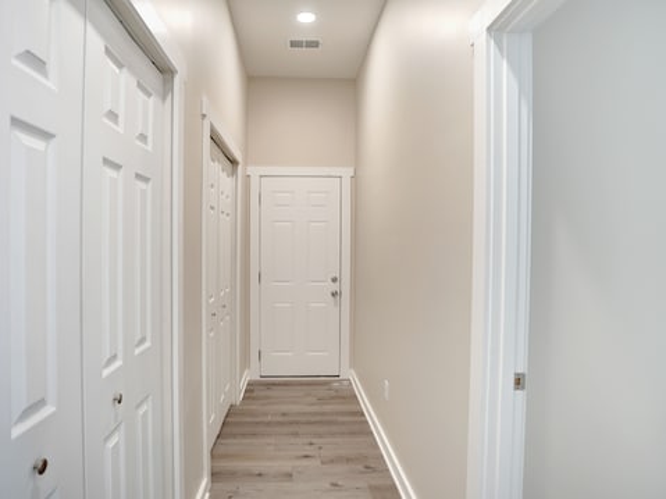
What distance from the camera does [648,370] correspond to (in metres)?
1.56

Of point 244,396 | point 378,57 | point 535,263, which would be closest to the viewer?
point 535,263

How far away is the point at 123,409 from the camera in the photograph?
1128mm

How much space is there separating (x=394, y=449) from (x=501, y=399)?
1.29 meters

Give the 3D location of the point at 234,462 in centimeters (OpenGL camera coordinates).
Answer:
(-61, -129, -232)

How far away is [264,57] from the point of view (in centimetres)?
333

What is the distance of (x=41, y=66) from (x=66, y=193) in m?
0.26

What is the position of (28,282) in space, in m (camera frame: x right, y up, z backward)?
(-0.59, -0.06, -0.71)

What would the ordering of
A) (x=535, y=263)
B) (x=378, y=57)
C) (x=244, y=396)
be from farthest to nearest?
(x=244, y=396) → (x=378, y=57) → (x=535, y=263)

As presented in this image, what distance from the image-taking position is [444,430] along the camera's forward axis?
1.56 m

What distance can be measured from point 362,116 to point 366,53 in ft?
1.62

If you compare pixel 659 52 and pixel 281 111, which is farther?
pixel 281 111

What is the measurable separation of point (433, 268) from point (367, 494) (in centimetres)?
130

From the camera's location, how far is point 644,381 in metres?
1.56

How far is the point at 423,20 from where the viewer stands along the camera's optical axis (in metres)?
1.85

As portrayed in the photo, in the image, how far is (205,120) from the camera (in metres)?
1.96

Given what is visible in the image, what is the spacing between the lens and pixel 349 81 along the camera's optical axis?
3.82 metres

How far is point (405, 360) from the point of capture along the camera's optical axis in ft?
6.90

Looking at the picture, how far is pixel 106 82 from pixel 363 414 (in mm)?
2811

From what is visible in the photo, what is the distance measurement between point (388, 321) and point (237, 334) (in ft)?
4.58

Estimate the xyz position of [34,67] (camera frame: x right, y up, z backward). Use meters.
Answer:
(-0.59, 0.36, -0.73)

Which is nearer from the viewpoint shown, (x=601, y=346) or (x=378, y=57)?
(x=601, y=346)

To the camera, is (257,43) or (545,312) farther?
(257,43)
